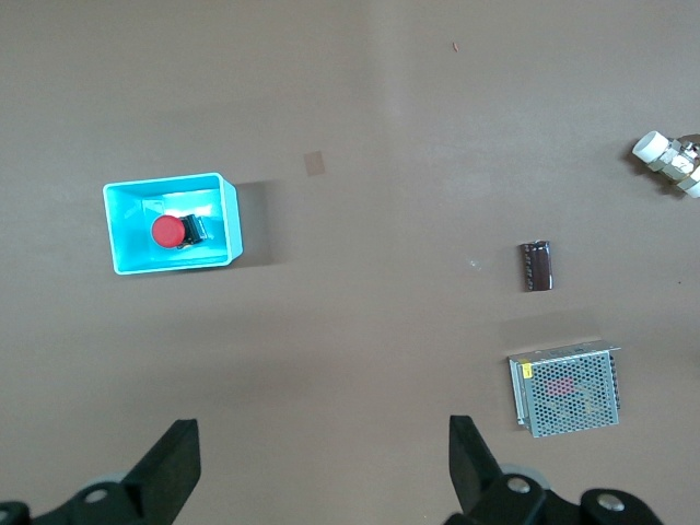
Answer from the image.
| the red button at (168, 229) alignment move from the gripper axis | left 20.5 cm; up 7.7 cm |
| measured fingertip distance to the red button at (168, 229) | 40.1 cm |
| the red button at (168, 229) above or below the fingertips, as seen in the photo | above |
